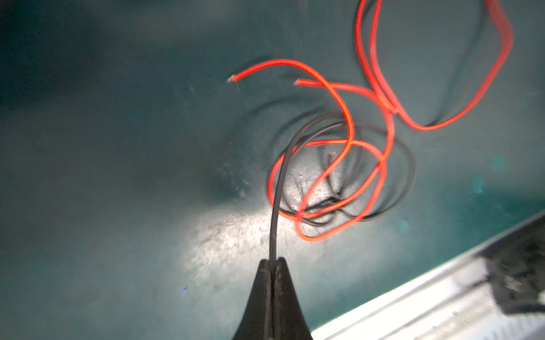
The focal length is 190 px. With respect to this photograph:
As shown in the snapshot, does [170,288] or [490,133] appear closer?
[170,288]

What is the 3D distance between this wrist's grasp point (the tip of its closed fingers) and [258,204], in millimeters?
68

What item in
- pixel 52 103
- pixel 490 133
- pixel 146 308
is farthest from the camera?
pixel 490 133

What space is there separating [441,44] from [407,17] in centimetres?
3.9

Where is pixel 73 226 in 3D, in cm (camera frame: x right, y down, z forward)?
(-14.6, 4.4, 14.3)

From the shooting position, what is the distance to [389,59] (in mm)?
161

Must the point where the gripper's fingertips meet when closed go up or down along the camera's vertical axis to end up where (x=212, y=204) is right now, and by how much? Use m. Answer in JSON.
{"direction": "up", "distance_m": 0.020}

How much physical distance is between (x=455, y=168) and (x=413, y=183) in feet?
0.15

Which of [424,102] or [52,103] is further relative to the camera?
[424,102]

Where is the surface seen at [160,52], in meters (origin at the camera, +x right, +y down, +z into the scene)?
(-0.079, -0.076, 0.139)

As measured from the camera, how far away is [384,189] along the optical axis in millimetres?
173

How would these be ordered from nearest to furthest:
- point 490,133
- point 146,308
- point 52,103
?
1. point 52,103
2. point 146,308
3. point 490,133

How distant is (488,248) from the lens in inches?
7.67

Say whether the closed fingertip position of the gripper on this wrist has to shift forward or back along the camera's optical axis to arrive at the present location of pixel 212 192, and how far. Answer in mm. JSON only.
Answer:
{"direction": "forward", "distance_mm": 59}

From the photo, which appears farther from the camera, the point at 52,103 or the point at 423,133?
the point at 423,133

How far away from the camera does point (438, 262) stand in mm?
189

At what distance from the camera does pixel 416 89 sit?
167 mm

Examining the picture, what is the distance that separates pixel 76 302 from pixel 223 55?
0.21 metres

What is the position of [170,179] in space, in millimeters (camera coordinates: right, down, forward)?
(-77, 11, 148)

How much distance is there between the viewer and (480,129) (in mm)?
180

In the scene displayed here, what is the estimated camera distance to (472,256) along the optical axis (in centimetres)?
19.3

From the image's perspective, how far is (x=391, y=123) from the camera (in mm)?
167

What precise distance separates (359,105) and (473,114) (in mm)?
114

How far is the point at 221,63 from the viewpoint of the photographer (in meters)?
0.14

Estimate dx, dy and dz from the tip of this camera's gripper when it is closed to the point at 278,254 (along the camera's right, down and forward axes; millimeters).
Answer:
(9, 23, 73)

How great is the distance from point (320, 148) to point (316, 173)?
2.1cm

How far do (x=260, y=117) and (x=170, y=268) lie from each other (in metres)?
0.14
